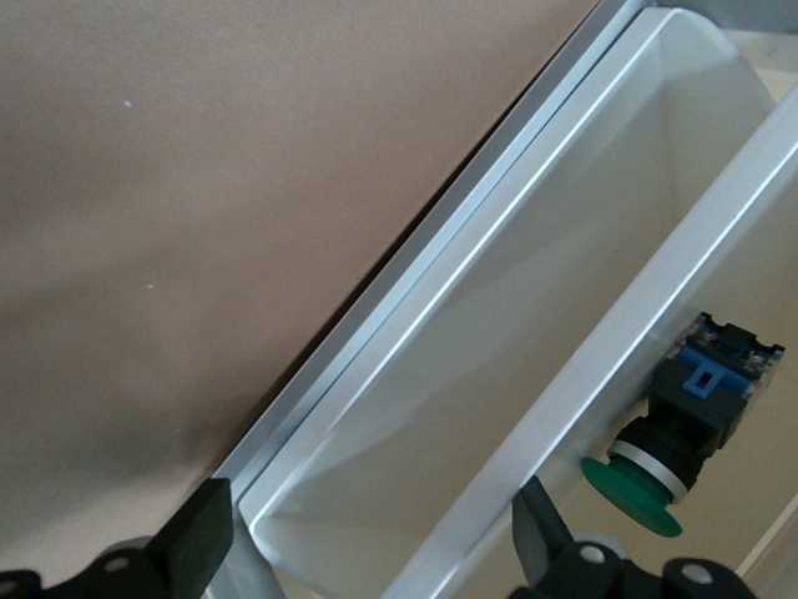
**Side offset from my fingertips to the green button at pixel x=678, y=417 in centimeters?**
right by 11.4 cm

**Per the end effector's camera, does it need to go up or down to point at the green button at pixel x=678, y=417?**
up

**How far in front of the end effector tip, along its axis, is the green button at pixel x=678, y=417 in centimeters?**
~1.7 cm

